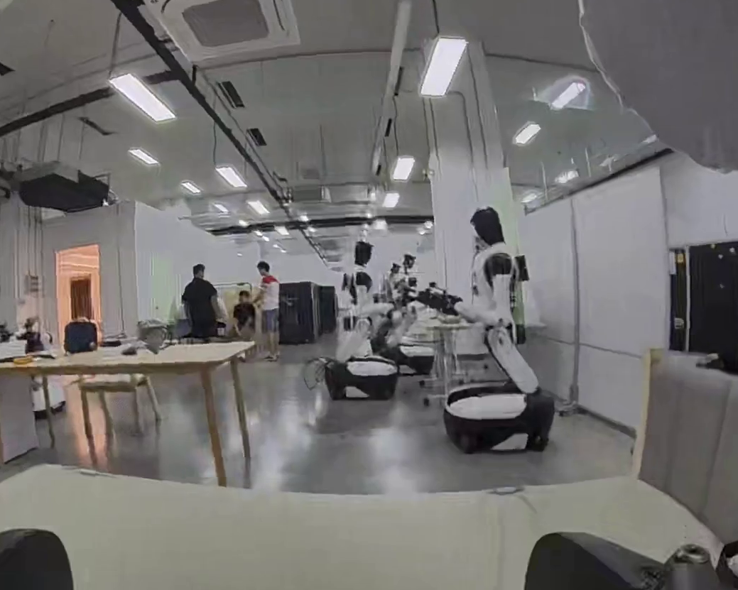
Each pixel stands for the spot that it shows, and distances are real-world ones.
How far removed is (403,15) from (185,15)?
253.7 centimetres

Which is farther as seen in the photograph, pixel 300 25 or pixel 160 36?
pixel 300 25

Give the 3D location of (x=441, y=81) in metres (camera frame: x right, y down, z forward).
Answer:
(0.884, -2.412, 4.178)

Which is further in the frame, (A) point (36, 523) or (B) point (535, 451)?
(B) point (535, 451)

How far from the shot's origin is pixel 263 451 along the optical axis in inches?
97.71

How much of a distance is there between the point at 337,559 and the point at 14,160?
8293mm

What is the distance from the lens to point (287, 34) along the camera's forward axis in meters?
2.938

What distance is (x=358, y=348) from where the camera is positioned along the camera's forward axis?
3.936m

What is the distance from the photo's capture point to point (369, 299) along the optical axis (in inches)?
149.36

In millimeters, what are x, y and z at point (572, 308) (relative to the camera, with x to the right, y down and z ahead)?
(1706, 72, 3129)

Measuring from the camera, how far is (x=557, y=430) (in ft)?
8.713

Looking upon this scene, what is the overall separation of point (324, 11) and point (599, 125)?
632.3 cm

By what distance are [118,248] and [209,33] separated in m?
4.999

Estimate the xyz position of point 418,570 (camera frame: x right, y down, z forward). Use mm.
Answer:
(114, 520, 651)

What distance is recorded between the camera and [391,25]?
17.093 ft

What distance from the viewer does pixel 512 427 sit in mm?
2257

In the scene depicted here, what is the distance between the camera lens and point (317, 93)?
7.071 metres

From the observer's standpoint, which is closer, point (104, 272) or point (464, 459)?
point (464, 459)

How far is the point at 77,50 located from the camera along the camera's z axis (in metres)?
4.011

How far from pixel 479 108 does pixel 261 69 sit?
3629 mm

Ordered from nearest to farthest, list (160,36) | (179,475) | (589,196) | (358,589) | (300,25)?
(358,589), (179,475), (589,196), (160,36), (300,25)

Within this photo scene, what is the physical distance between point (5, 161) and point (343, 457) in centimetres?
777.4

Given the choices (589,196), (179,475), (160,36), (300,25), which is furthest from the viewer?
(300,25)
